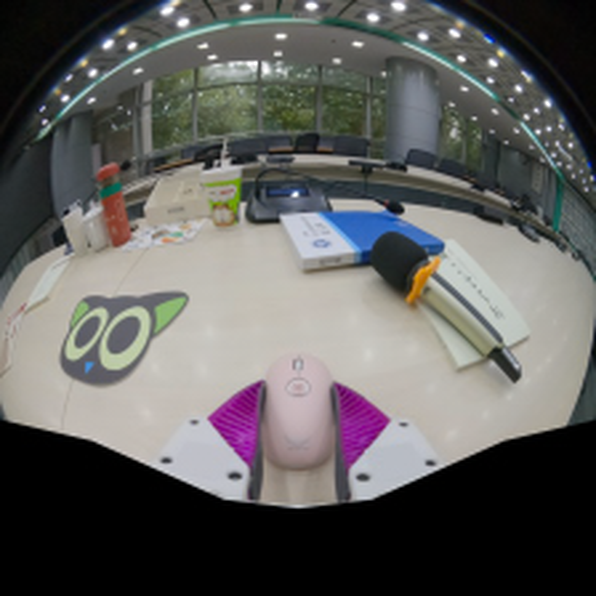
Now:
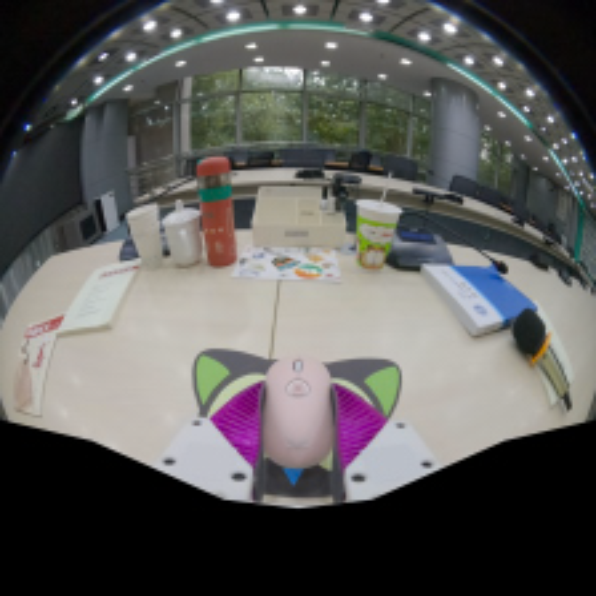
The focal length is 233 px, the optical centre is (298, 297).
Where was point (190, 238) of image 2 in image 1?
[97, 228]
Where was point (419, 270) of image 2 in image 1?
[278, 221]
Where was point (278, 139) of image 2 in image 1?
[234, 131]
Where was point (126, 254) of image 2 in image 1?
[69, 249]
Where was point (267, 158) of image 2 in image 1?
[215, 151]
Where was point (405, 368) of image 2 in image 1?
[195, 299]
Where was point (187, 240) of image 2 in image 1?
[95, 230]
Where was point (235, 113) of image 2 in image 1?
[192, 110]
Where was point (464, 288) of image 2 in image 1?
[316, 228]
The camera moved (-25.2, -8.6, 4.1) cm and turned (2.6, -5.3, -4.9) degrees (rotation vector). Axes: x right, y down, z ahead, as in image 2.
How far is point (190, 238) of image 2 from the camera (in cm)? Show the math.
Match in image 1: (97, 228)
Lens distortion: too large to triangulate
Depth by eye: about 42.6 cm
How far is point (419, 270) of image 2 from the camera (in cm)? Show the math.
Match in image 1: (278, 221)
Lens distortion: too large to triangulate
Depth by eye: about 47.0 cm
